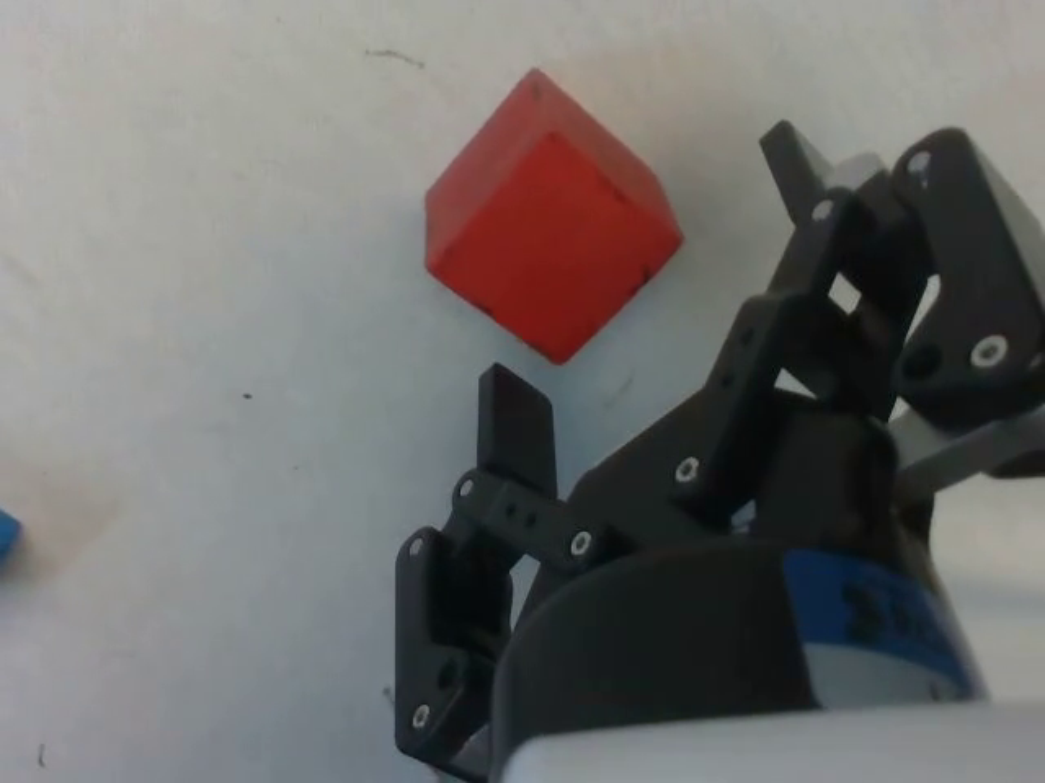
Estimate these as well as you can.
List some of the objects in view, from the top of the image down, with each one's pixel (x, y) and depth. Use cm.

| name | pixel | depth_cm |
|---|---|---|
| red cube | [546, 222] | 24.7 |
| blue block | [10, 529] | 35.0 |

